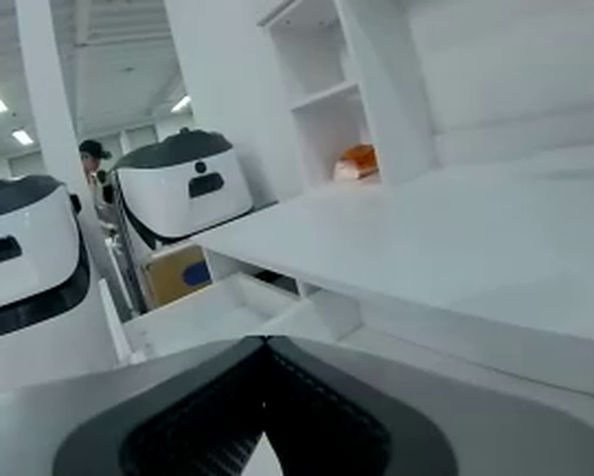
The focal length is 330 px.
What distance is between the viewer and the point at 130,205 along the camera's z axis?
126.6cm

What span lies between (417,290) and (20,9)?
2306 mm

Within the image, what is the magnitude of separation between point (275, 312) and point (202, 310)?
184 millimetres

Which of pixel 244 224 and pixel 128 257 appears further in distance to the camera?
pixel 128 257

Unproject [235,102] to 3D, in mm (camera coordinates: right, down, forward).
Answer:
(-288, -637, 1455)

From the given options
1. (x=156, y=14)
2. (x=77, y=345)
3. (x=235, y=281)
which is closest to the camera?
(x=235, y=281)

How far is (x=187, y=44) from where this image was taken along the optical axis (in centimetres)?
165.4

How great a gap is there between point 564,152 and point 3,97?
4.67 m

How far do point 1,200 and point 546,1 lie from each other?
151.7cm

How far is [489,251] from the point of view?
0.31 m

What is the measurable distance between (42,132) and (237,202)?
1.21 meters

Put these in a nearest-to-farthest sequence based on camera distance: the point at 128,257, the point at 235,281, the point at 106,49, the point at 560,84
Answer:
the point at 560,84 → the point at 235,281 → the point at 128,257 → the point at 106,49

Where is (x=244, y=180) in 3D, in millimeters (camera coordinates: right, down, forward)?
(-229, -246, 1412)

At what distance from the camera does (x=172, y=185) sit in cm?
119.6

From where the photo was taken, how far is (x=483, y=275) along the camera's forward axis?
0.27m

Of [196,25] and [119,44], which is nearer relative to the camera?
[196,25]

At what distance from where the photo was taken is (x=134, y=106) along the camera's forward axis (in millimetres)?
4320

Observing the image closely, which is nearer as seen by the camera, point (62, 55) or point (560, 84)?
point (560, 84)

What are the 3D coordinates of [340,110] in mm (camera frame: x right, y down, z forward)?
(133, -371, 924)

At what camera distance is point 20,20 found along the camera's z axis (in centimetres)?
124.9

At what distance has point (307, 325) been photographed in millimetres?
436

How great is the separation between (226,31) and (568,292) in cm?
153.9

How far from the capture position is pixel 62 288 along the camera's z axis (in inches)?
37.93
